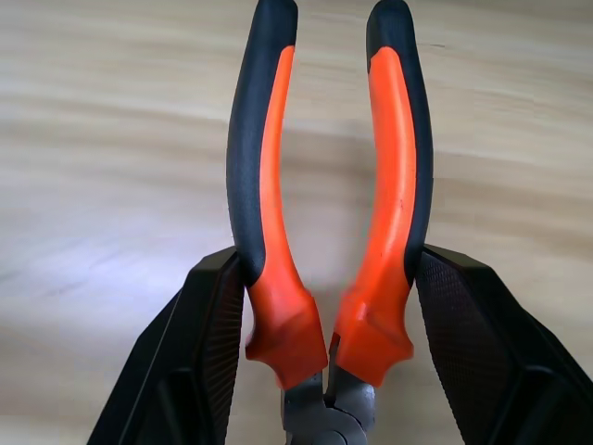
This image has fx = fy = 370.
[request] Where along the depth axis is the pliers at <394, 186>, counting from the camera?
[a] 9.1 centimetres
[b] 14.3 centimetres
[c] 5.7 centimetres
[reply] a
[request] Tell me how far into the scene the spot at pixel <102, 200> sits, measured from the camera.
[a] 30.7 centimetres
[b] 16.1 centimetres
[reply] b
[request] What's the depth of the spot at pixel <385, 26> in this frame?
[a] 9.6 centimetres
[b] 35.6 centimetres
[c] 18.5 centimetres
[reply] a
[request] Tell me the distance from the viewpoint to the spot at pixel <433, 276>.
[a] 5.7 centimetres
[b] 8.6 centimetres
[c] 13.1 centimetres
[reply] b
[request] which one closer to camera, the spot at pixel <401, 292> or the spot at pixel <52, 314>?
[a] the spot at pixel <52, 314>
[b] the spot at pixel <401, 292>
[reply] b
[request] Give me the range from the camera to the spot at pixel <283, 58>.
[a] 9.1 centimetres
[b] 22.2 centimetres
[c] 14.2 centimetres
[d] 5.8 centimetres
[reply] a
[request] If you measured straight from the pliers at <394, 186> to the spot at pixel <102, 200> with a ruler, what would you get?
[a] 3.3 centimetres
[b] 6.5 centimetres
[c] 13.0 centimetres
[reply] c
